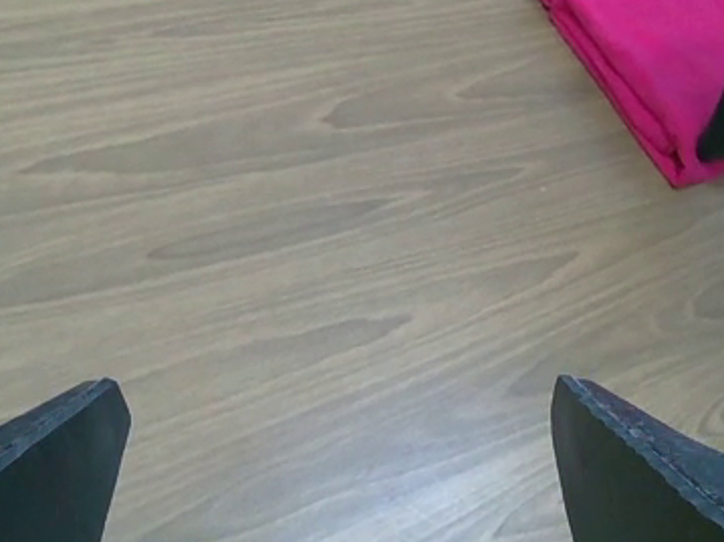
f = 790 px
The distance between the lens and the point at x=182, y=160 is 47.6 cm.
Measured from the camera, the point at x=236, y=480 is 38.1 cm away.
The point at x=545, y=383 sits 45.8 cm from the camera.
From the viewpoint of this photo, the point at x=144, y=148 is 47.5 cm away.
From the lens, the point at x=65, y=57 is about 49.7 cm away.
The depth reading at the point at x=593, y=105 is 60.7 cm.
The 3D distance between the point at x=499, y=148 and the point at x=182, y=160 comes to 21.8 cm.
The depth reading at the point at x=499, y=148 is 55.5 cm.
